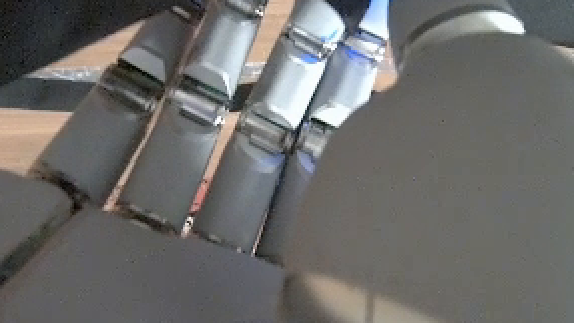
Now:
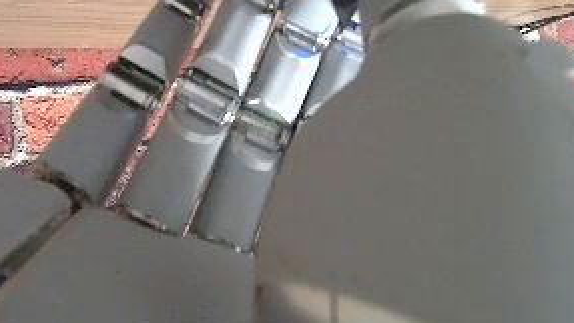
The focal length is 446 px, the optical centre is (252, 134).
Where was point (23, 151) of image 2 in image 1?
hidden
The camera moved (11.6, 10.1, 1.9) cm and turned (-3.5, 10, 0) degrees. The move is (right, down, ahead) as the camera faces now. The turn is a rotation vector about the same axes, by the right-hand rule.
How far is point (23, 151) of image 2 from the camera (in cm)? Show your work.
In image 1: hidden, so can't triangulate
Depth ≈ 47.6 cm
